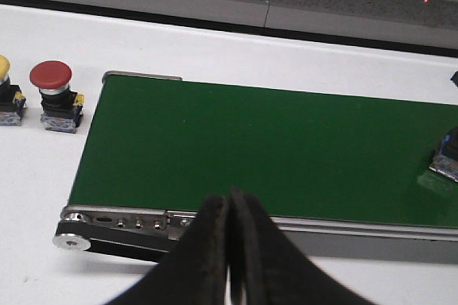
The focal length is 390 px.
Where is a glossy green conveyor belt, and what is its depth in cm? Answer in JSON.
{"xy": [171, 142], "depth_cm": 35.3}
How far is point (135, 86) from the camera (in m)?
0.39
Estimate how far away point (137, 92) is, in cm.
38.7
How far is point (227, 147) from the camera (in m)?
0.36
